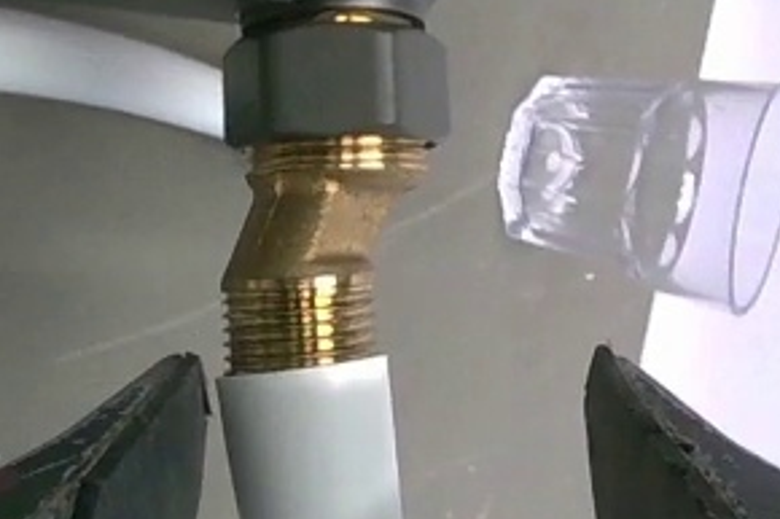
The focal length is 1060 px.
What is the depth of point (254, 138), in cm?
13.4
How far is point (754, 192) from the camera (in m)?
0.392
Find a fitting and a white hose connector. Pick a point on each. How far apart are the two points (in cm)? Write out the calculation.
Fitting: at (297, 283), depth: about 12.8 cm
White hose connector: at (307, 431), depth: about 12.4 cm
Offset in the image plane: about 1.7 cm
Depth offset = 12.8 - 12.4 = 0.4 cm
Distance = sqrt(offset in the image plane^2 + depth offset^2) = sqrt(1.7^2 + 0.4^2) = 1.7 cm
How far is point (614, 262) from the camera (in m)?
0.381
